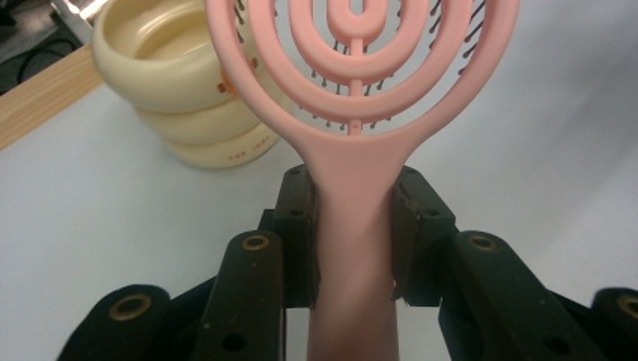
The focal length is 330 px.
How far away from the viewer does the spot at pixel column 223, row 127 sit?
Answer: Roughly 0.196 m
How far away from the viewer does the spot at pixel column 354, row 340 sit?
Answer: Roughly 0.079 m
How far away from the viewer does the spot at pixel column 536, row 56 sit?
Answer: Roughly 0.265 m
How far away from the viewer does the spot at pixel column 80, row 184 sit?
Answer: Roughly 0.250 m
